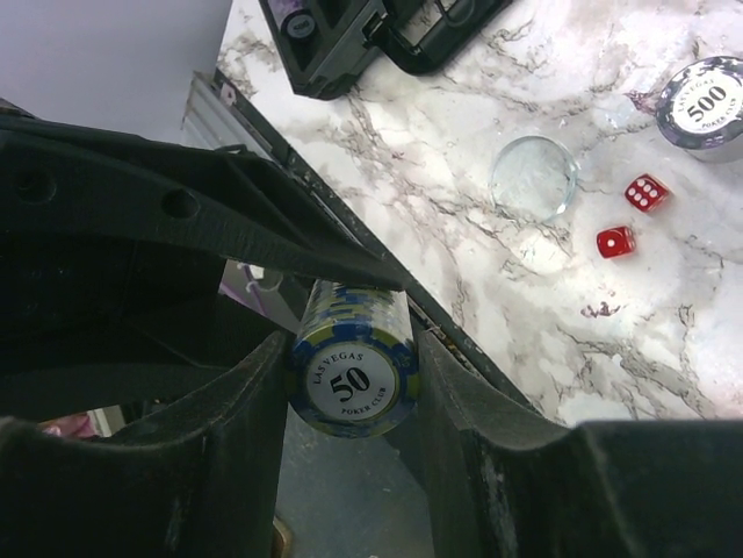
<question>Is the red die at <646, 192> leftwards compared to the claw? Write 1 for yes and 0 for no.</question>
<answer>0</answer>
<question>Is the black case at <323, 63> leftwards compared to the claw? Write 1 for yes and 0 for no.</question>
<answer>1</answer>
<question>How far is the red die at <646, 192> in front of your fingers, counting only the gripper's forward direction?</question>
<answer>About 5.2 inches along the axis.</answer>
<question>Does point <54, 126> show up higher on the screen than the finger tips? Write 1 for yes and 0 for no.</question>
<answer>1.</answer>
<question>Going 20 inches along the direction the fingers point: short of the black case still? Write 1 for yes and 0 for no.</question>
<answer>0</answer>
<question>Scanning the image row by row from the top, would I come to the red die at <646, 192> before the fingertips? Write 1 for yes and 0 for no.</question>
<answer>1.</answer>
